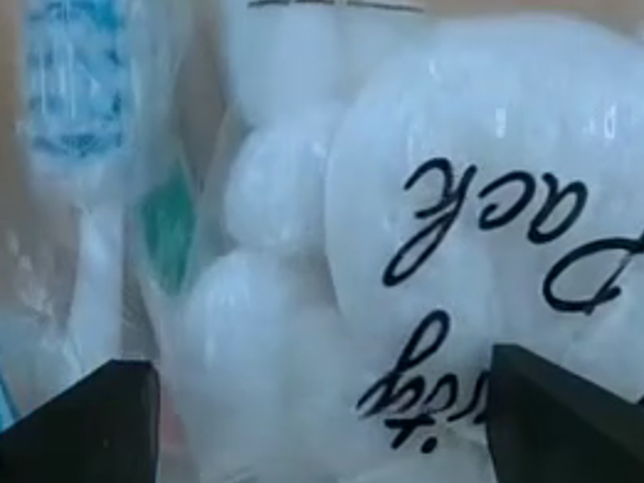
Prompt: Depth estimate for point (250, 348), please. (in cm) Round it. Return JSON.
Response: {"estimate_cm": 11}

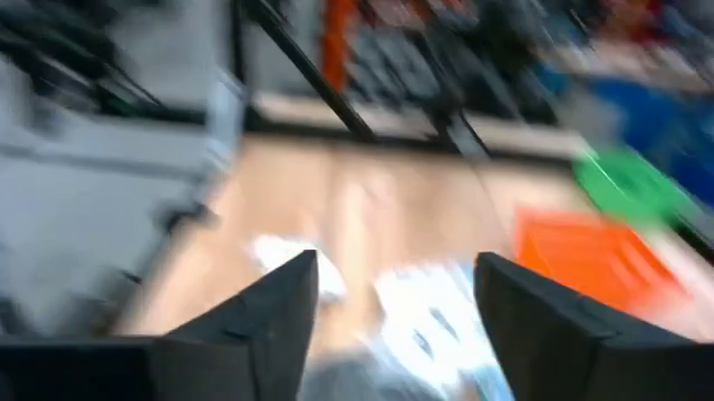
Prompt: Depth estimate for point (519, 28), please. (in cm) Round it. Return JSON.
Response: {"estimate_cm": 43}

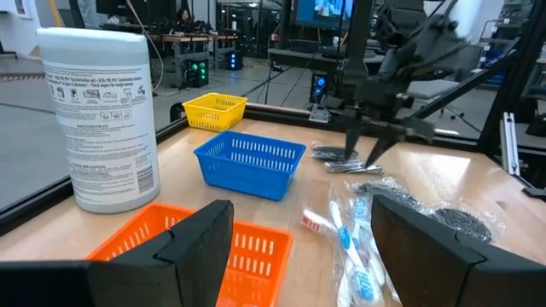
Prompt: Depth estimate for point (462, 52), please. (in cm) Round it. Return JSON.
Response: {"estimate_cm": 36}

